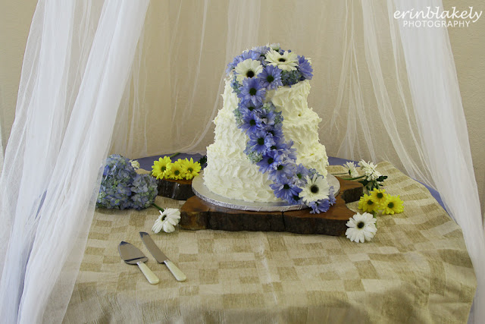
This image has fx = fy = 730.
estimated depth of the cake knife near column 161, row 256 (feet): 5.6
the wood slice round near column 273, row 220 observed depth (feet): 6.1
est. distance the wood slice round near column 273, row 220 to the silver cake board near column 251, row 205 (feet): 0.2
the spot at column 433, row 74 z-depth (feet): 5.6
